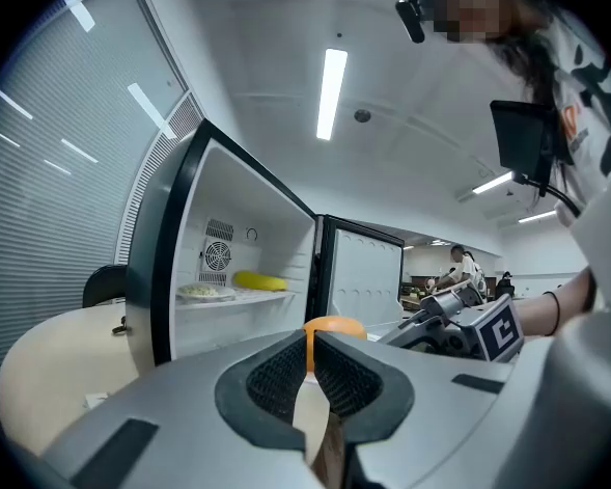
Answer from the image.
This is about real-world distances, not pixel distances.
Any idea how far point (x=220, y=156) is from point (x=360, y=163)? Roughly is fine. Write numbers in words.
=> three hundred forty-one centimetres
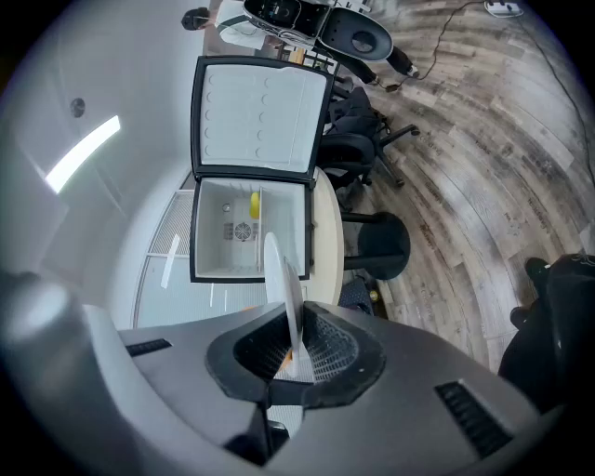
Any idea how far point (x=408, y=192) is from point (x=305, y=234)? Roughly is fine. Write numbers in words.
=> seventy-nine centimetres
